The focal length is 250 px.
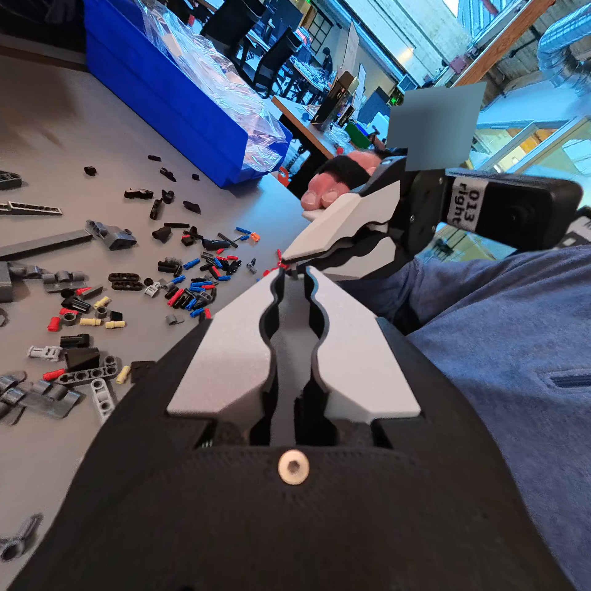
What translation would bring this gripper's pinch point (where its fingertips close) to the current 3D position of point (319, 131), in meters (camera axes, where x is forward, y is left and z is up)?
(1.467, -0.158, 1.055)

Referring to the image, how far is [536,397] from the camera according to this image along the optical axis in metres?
0.190

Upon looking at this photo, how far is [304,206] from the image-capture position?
0.662 ft

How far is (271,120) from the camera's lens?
0.468 meters

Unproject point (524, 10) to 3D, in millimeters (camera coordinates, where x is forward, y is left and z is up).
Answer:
(2494, -2302, 2869)

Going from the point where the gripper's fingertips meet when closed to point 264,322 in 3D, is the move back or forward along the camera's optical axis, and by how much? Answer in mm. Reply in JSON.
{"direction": "back", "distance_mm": 57}

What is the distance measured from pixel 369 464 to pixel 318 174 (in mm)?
204

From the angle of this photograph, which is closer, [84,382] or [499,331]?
[84,382]

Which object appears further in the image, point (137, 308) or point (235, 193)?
point (235, 193)

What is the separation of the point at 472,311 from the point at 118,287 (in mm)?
377

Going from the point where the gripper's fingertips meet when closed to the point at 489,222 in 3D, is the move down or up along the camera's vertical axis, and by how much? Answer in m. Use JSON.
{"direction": "up", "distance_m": 0.039}

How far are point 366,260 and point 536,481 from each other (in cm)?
17.9

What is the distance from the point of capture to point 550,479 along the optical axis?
155mm

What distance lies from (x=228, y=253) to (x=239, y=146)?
0.543 ft

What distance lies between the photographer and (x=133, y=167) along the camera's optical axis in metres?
0.322

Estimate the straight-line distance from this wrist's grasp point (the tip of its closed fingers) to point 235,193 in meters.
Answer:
0.355

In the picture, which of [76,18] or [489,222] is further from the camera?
[76,18]

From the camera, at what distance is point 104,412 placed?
6.38 inches

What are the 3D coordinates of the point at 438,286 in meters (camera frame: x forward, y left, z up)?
(0.399, -0.230, 0.015)

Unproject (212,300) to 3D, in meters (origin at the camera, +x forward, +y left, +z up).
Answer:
(0.273, 0.091, -0.006)

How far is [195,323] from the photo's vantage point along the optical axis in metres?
0.247

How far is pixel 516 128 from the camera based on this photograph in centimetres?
415.3

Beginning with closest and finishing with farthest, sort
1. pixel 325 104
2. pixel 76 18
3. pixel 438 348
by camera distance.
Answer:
pixel 438 348 < pixel 76 18 < pixel 325 104

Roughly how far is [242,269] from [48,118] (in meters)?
0.273

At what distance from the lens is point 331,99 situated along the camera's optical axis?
4.967ft

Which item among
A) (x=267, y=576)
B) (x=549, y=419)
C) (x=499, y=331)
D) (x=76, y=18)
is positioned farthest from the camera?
(x=76, y=18)

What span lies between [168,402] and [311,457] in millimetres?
40
